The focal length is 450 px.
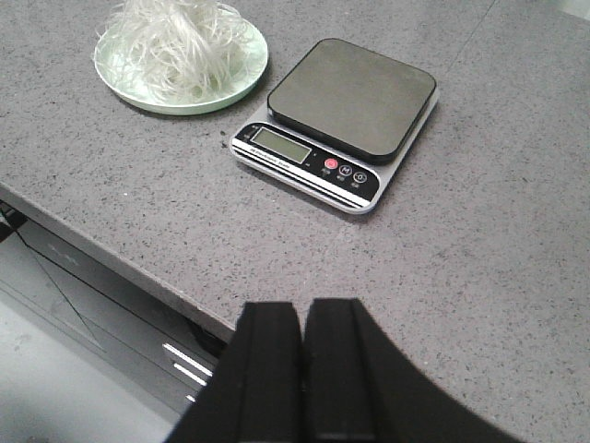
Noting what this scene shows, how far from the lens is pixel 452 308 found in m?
0.359

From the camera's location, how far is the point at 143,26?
1.518ft

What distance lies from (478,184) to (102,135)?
1.202 ft

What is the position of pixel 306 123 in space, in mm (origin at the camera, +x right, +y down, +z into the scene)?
(13, -81, 422)

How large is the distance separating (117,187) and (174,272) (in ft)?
0.341

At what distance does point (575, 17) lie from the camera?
64.7 centimetres

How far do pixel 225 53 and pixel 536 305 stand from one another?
36.8cm

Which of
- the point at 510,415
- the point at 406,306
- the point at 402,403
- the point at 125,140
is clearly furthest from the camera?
the point at 125,140

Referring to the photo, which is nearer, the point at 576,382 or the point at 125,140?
the point at 576,382

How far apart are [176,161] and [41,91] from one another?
6.80 inches

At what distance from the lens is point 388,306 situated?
355mm

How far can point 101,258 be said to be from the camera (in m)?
0.386

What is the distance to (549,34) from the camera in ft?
2.014

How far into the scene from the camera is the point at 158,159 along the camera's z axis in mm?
429

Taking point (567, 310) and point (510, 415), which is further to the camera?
point (567, 310)

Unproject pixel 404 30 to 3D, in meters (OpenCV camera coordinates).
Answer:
(0.145, -0.233, 0.592)

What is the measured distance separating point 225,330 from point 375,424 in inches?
11.09

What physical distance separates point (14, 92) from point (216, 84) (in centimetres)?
20.6

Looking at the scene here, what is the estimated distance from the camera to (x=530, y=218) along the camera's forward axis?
1.376ft

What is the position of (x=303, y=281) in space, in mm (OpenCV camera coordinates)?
(9, 56, 363)

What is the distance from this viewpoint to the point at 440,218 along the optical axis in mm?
411

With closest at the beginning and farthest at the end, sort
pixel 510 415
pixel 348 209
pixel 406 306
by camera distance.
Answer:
pixel 510 415
pixel 406 306
pixel 348 209

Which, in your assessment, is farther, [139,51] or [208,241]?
[139,51]
